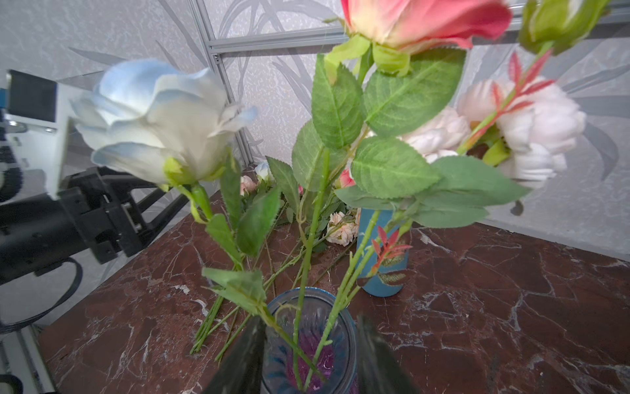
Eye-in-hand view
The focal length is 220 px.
Does the blue-white rose near (156,115) come after or before the image centre in a right-to-left scan?
A. after B. before
-> A
Hauling the blue-white rose near (156,115) over to the vase near (338,357), which side of the blue-white rose near (156,115) is the leading side, right or left?
A. right B. left
-> A
Pulling a blind down over this picture from the top, which disappears first: the vase near (338,357) or the blue-white rose near (156,115)?
A. the blue-white rose B. the vase
-> A
Suppose both were swapped for identical balls at the same spots. Which ball would appear larger, the blue-white rose near (156,115) or the vase near (338,357)?
A. the vase B. the blue-white rose
-> B
If the two objects were actually the same size, which would look bigger in the image, the vase near (338,357) or the blue-white rose near (156,115)?
A. the blue-white rose B. the vase
-> A
